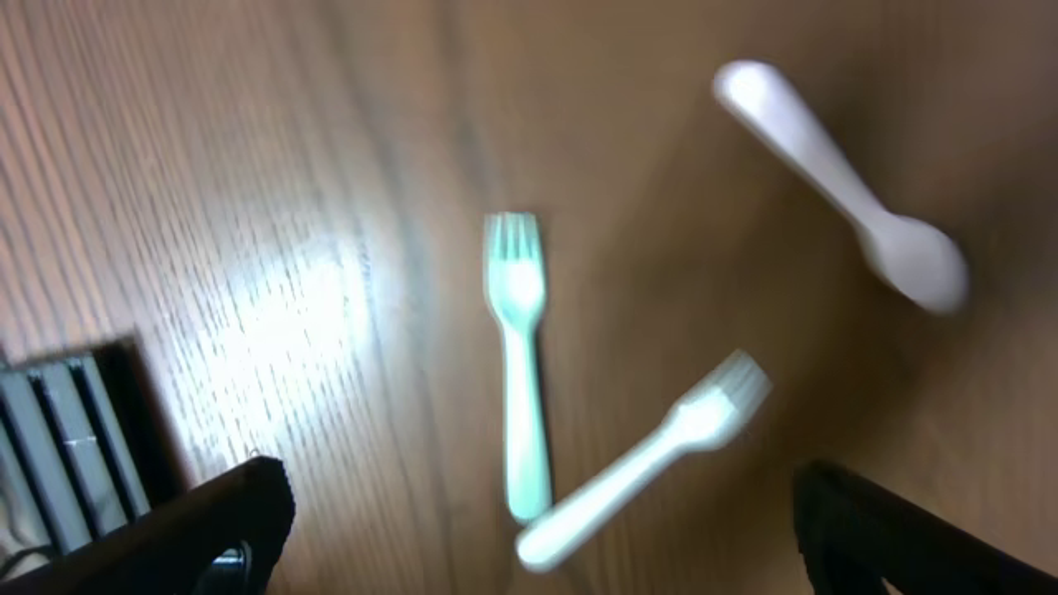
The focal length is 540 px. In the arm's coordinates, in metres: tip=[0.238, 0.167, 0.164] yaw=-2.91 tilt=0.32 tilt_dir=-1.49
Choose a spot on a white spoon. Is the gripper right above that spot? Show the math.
White spoon: at (913, 255)
Spot straight below the gripper: (513, 318)
Offset right in the image ≈ 0.201 m
Offset up in the image ≈ 0.033 m
Image right, in the arm's axes = (cos(yaw), sin(yaw)) = (cos(-2.91), sin(-2.91)) = (-0.973, -0.230)
Image up, in the arm's axes = (-sin(yaw), cos(yaw)) = (0.230, -0.973)
Move = offset right × image right + offset up × image up = 0.201 × (-0.973, -0.230) + 0.033 × (0.230, -0.973) = (-0.188, -0.078) m
Goal = tip + move = (0.238, 0.167) + (-0.188, -0.078) = (0.050, 0.089) m
Length of the move = √((-0.188)² + (-0.078)²) = 0.204 m
Lined up (within 0.02 m)? 0.204 ≥ 0.02, so no
